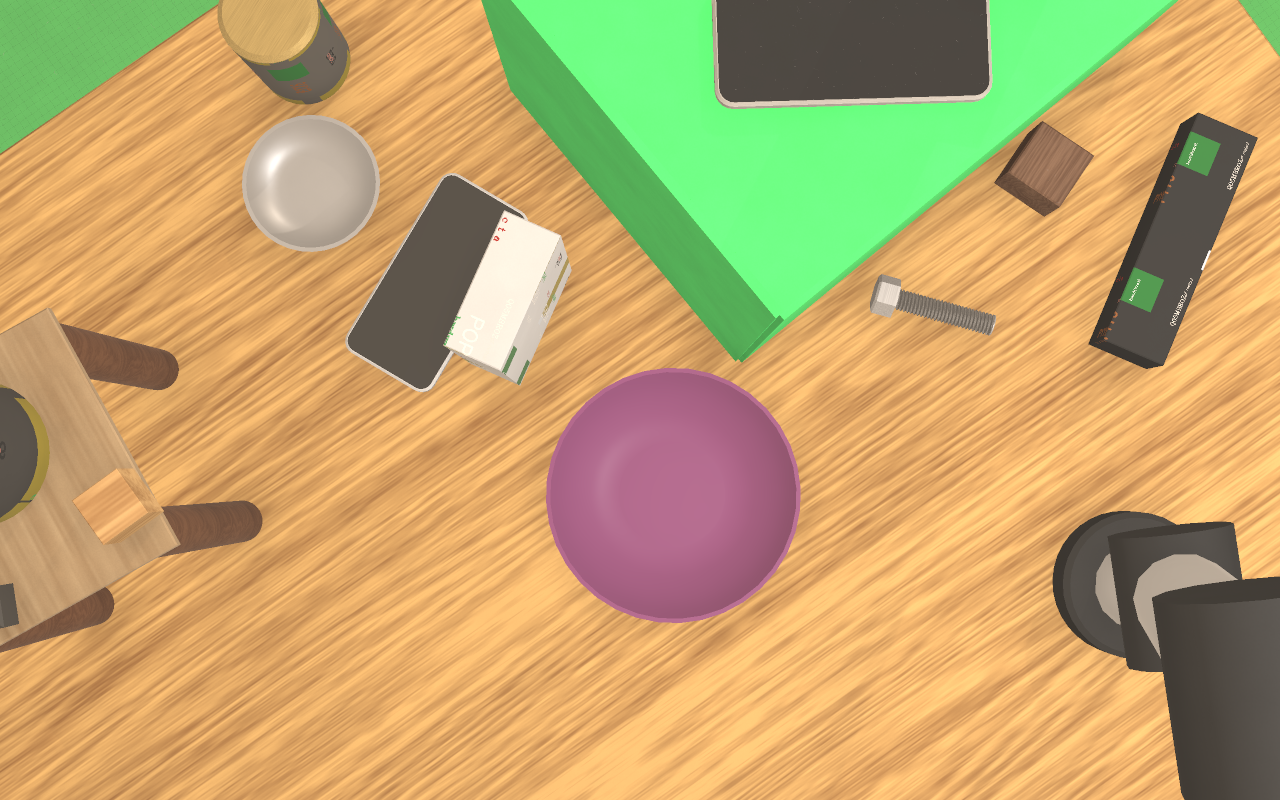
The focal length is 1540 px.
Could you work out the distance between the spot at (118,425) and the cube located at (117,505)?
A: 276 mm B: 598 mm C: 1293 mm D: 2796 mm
A

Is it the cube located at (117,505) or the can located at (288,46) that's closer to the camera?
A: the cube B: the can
A

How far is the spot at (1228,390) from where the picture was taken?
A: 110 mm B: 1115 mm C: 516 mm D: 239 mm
B

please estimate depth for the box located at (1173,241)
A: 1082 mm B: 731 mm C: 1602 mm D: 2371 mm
A

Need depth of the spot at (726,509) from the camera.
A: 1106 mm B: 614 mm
A

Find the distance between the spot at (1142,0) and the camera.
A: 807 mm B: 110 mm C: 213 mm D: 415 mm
A

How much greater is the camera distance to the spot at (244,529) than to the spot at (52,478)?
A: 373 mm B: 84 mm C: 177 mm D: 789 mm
C

